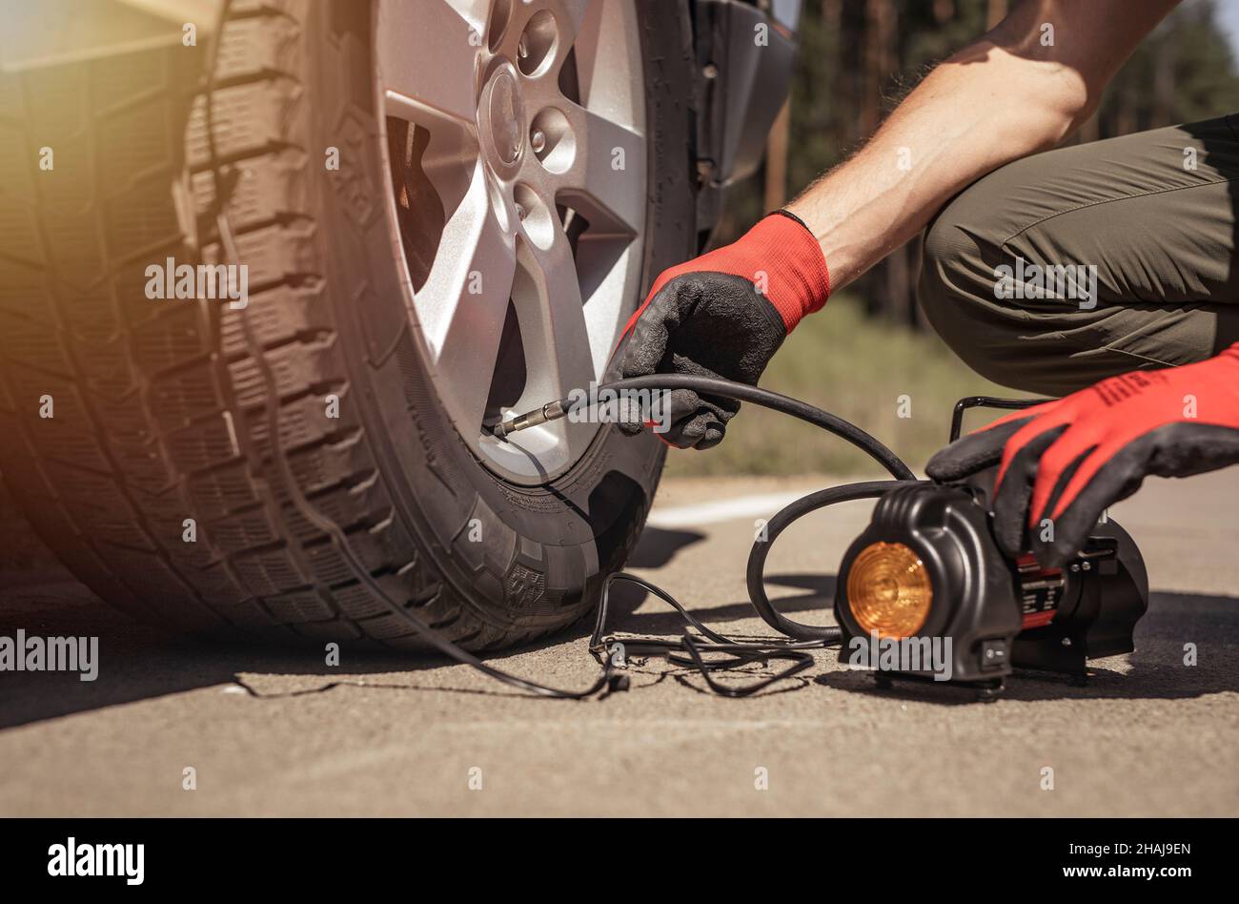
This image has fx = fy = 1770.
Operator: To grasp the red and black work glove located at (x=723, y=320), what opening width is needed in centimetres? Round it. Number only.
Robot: 9
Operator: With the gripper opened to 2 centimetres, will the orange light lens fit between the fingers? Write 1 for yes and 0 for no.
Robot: 0
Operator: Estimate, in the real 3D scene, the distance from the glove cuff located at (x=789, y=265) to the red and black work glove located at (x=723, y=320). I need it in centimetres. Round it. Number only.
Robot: 6
